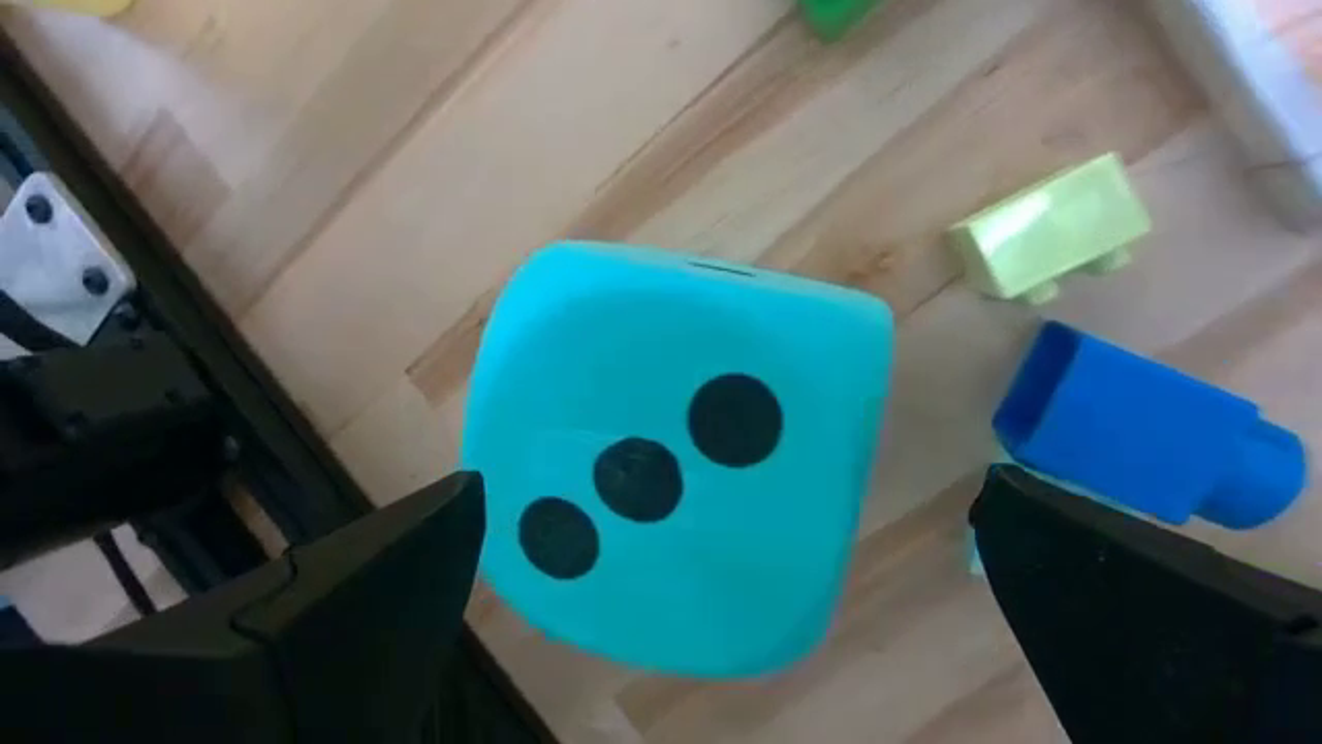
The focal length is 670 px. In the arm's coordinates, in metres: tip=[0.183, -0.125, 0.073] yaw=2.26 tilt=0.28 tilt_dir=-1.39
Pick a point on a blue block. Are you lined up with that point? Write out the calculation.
Blue block: pixel (1147, 432)
Going straight down, the gripper lands at: (739, 471)
Error right in the image ≈ 0.083 m
Error up in the image ≈ -0.001 m
Image right, in the arm's axes = (cos(yaw), sin(yaw)) = (cos(2.26), sin(2.26)) = (-0.636, 0.772)
Image up, in the arm's axes = (-sin(yaw), cos(yaw)) = (-0.772, -0.636)
Move = error right × image right + error up × image up = 0.083 × (-0.636, 0.772) + (-0.001) × (-0.772, -0.636) = (-0.052, 0.065) m
Target = tip + move = (0.183, -0.125) + (-0.052, 0.065) = (0.131, -0.060) m
Length of the move = √((-0.052)² + 0.065²) = 0.083 m
Lined up (within 0.02 m)? 0.083 ≥ 0.02, so no
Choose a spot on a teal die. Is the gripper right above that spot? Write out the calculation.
Teal die: pixel (672, 486)
Going straight down, the gripper lands at: (739, 471)
Error right in the image ≈ -0.012 m
Error up in the image ≈ -0.004 m
Image right, in the arm's axes = (cos(yaw), sin(yaw)) = (cos(2.26), sin(2.26)) = (-0.636, 0.772)
Image up, in the arm's axes = (-sin(yaw), cos(yaw)) = (-0.772, -0.636)
Move = error right × image right + error up × image up = -0.012 × (-0.636, 0.772) + (-0.004) × (-0.772, -0.636) = (0.011, -0.007) m
Target = tip + move = (0.183, -0.125) + (0.011, -0.007) = (0.194, -0.132) m
Length of the move = √(0.011² + (-0.007)²) = 0.013 m
Lined up (within 0.02 m)? 0.013 < 0.02, so yes
